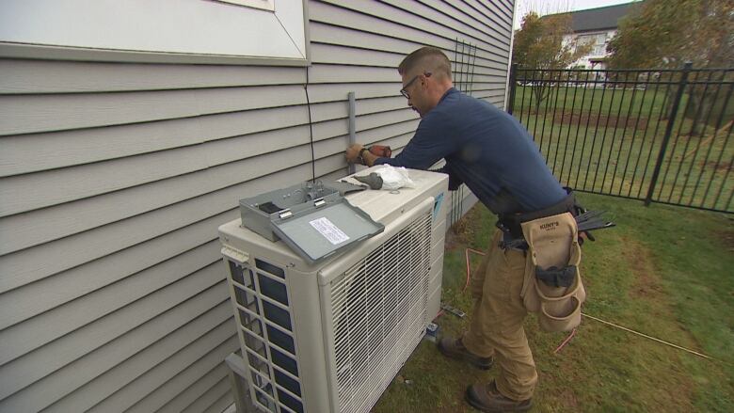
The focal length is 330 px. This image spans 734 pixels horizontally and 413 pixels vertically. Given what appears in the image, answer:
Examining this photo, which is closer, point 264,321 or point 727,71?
point 264,321

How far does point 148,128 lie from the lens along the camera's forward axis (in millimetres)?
1355

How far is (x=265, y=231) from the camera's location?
1.08 meters

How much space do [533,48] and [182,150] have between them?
2032 centimetres

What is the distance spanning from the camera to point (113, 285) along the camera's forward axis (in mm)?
1366

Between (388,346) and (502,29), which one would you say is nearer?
(388,346)

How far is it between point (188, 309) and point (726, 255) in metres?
5.52

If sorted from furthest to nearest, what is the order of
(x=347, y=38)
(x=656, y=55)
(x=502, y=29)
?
1. (x=656, y=55)
2. (x=502, y=29)
3. (x=347, y=38)

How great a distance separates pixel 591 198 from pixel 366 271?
19.6ft

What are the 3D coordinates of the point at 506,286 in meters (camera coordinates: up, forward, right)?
(-0.45, 1.83, 0.78)

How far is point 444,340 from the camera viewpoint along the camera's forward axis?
2418 millimetres

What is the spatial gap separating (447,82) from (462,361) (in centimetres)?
193

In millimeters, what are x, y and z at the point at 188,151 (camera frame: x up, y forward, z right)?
(253, 1515, -828)

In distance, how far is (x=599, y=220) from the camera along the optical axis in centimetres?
179

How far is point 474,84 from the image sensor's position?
16.4 ft

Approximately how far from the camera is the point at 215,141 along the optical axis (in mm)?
1615

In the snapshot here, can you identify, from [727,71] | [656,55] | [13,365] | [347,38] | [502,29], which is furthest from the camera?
[656,55]

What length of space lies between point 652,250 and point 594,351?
2.33 m

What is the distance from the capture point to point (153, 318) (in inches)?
60.1

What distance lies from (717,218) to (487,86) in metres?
3.89

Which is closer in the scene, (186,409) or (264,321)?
(264,321)

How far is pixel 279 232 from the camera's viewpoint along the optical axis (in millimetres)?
1006

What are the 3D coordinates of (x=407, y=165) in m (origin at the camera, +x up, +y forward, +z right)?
(0.25, 1.94, 0.24)
